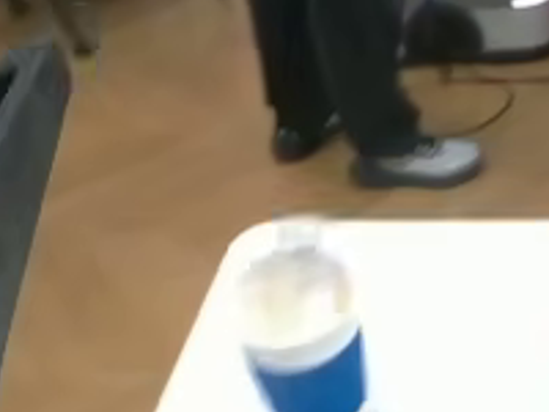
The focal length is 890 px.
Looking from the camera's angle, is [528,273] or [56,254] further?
[56,254]

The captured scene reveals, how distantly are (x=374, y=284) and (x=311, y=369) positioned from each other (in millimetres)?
144

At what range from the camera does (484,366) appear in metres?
0.533

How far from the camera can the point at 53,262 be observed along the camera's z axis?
1908 mm

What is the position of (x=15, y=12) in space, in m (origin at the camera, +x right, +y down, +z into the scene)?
(-0.873, -0.660, 3.022)

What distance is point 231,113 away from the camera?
2.217m

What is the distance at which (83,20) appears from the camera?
9.405ft

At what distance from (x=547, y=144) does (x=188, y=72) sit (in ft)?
3.413

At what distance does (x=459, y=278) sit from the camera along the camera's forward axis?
1.960 feet

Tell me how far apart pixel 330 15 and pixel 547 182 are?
0.565 metres

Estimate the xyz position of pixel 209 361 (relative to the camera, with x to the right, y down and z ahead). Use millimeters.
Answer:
(-40, 98, 591)

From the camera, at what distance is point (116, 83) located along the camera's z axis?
2468mm

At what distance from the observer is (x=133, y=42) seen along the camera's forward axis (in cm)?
265.7

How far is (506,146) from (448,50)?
0.368m

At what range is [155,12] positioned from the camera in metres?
2.790

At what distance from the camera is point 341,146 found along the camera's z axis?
200.6 cm

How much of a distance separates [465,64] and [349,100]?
1.966 feet

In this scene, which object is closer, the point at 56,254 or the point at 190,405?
the point at 190,405

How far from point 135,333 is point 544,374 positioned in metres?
1.241

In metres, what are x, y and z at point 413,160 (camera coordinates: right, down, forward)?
(0.284, -0.094, 1.790)
